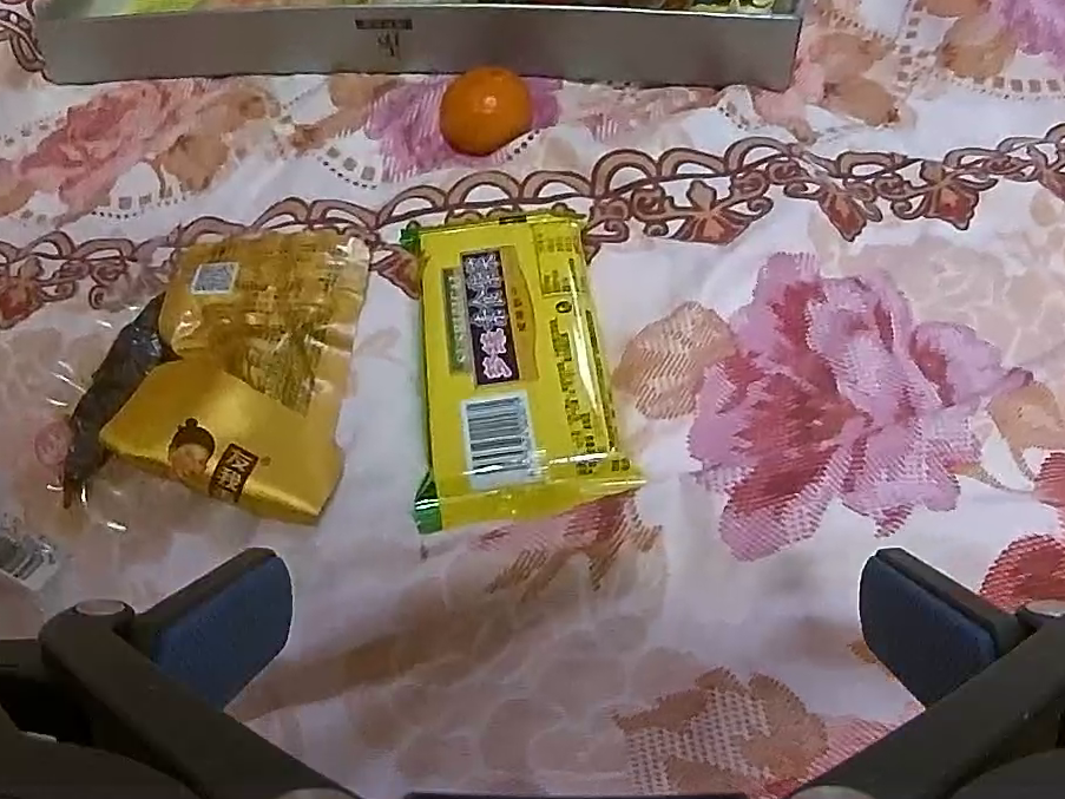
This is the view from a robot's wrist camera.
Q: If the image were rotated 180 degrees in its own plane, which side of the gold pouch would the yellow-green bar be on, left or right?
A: Left
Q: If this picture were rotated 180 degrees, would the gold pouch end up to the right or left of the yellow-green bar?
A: Right
